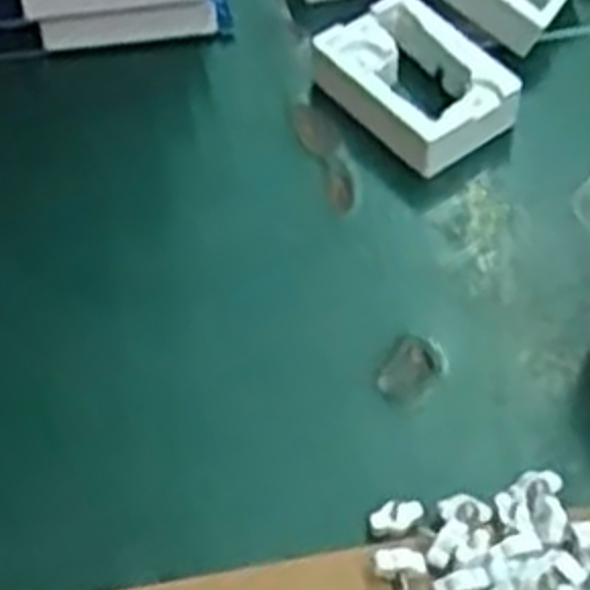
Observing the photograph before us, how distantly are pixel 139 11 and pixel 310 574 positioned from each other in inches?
7.83

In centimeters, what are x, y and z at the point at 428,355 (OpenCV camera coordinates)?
(3.7, 1.7, 38.4)

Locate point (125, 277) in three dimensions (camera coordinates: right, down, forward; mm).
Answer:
(-49, -5, 407)

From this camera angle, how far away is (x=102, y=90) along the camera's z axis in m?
0.462

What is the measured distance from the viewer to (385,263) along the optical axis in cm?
40.7

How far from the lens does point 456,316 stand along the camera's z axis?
393 millimetres

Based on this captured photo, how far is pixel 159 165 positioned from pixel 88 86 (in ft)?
0.154

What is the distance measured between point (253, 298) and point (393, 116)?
0.075 m

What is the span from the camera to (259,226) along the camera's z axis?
1.373 ft

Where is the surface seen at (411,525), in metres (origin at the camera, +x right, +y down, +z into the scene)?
(0.029, 0.058, 0.346)

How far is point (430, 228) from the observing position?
41.7cm

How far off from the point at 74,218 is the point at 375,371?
105mm

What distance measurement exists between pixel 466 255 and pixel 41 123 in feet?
0.469

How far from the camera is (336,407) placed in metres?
0.375

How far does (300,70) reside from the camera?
45.6cm

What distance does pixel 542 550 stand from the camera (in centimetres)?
33.7

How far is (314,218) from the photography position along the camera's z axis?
41.8 centimetres

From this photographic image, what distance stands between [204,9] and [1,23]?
0.208 ft
